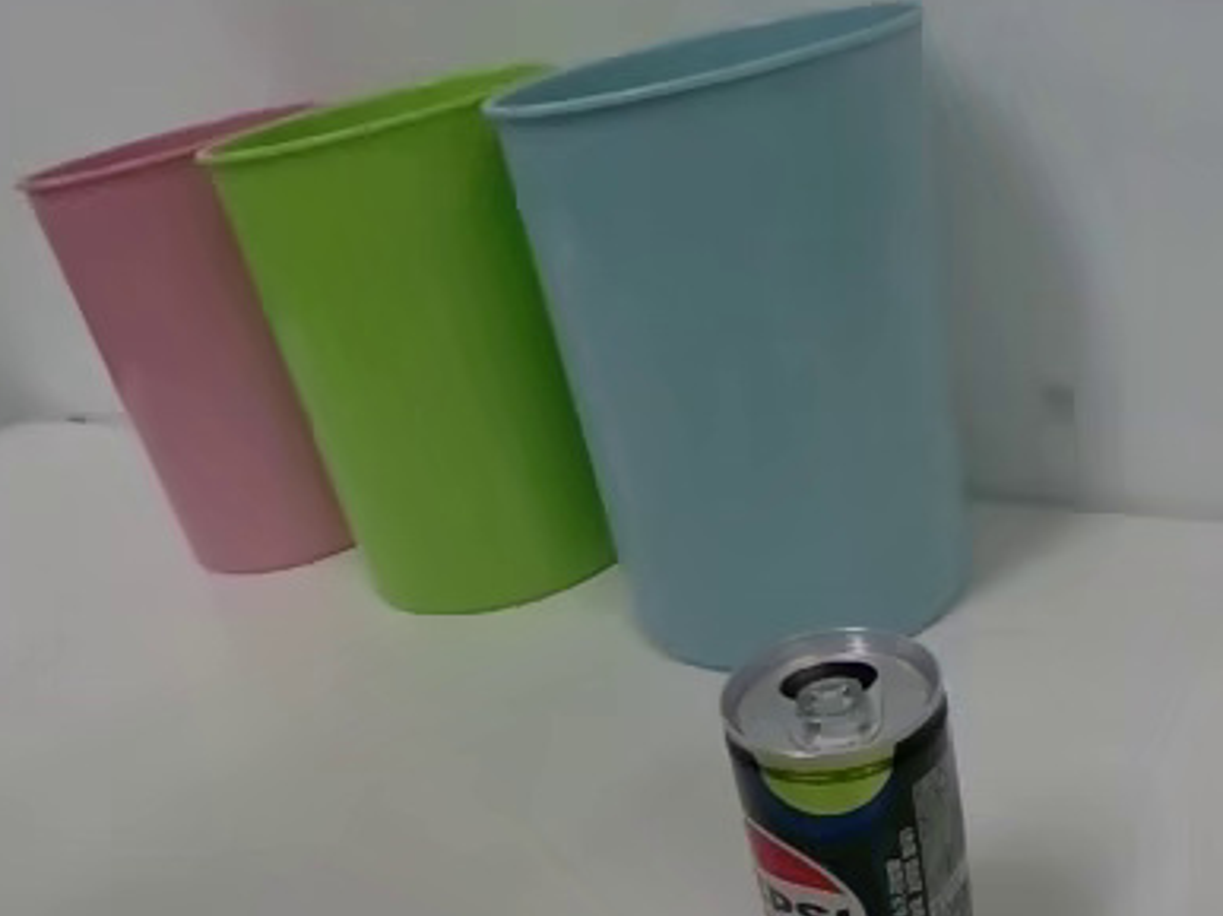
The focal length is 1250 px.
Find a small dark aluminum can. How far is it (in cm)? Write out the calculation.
Location: (853, 844)
Edges: (754, 874), (965, 831)
Apparent size = √((965 - 754)² + (874 - 831)²) = 215 px
Real size ≈ 5.1 cm
Depth = focal length · real size / apparent size = 1250 · 5.1 / 215 = 29.7 cm
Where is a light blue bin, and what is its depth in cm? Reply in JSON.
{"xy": [746, 324], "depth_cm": 42.2}
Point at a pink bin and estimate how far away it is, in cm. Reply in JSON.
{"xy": [191, 369], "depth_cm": 63.3}
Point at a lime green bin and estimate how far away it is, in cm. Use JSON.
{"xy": [435, 337], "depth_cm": 52.5}
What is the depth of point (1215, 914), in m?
0.339
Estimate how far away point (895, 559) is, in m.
0.476
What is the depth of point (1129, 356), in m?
0.510
